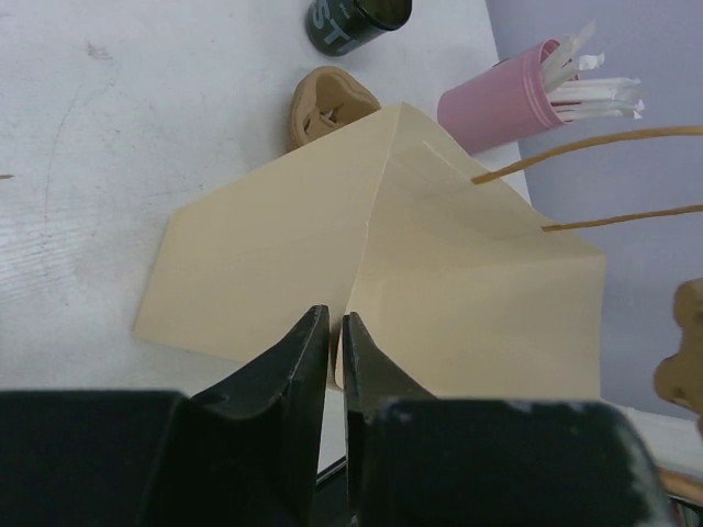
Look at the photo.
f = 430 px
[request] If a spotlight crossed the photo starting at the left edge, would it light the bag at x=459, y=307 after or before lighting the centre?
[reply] After.
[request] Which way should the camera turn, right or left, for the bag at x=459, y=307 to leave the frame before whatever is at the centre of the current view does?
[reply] Left.
